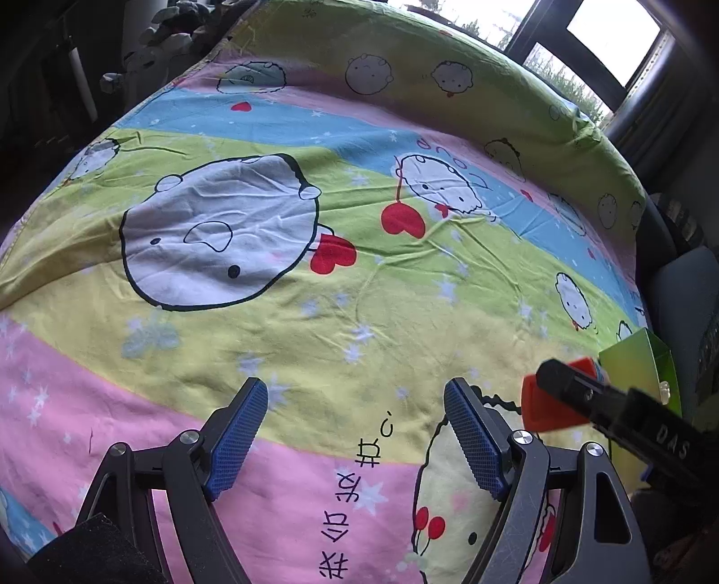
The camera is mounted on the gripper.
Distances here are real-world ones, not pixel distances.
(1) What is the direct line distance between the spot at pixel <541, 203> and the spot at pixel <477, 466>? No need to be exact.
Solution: ~45 centimeters
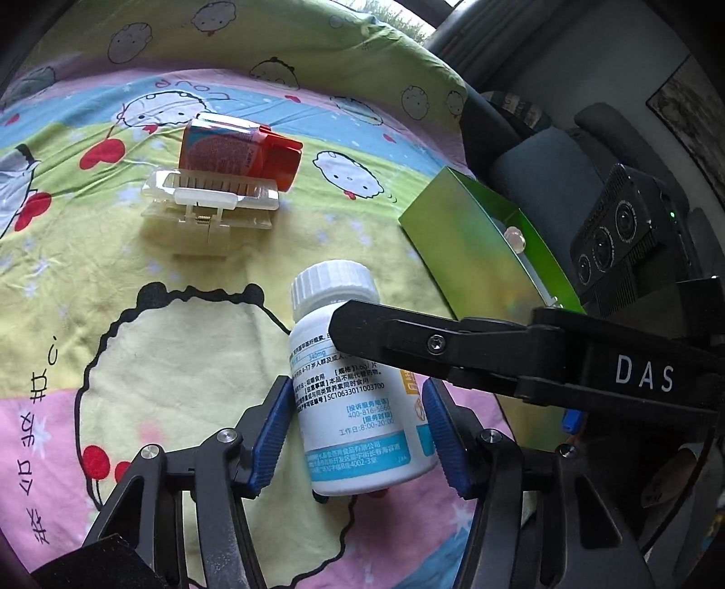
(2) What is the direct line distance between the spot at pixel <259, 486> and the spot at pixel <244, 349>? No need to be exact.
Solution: ~7 centimeters
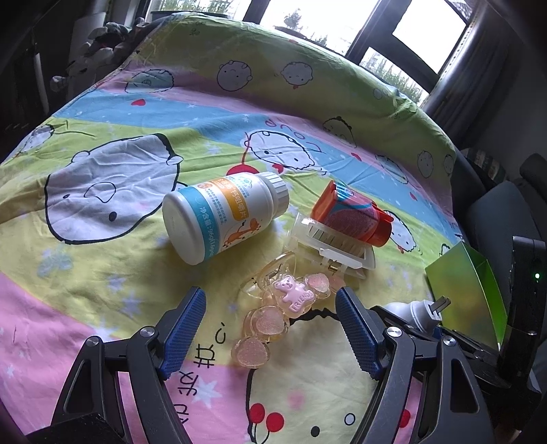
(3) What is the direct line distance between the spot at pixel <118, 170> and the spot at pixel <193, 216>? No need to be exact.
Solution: ~13 centimeters
